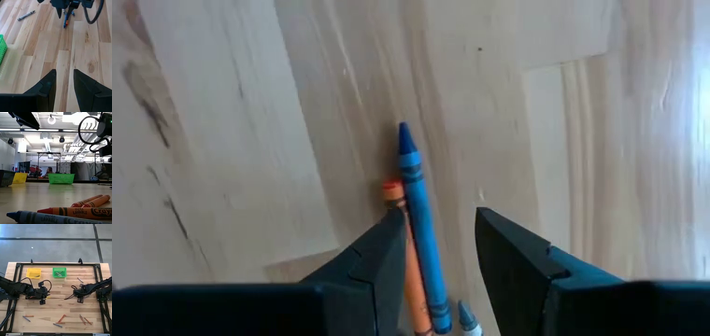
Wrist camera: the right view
Where is the blue crayon at pixel (418, 229) relative to my fingertips, in my own frame? 1.0 cm to the left, 1.0 cm down, 0.9 cm forward
vertical gripper-frame offset to the orange crayon at pixel (415, 290)? 3.7 cm down
sideways offset the orange crayon at pixel (415, 290) vs gripper 1.1 cm to the left
